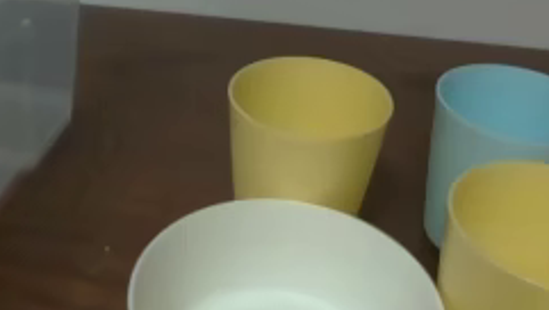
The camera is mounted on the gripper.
To place the white bowl near (285, 302) at the yellow cup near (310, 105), would a person move it down or up in the picture?
up
Is the width of the yellow cup greater than 1.8in? Reply YES or NO.
YES.
